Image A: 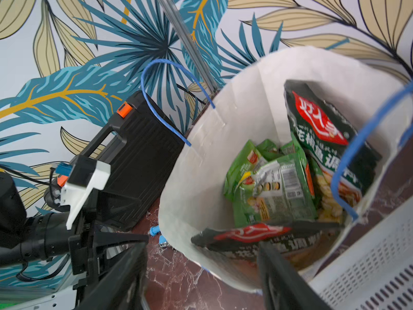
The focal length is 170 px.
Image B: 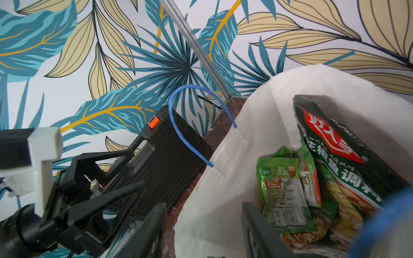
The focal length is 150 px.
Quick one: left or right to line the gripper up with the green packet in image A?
right

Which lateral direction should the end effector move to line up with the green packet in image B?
right

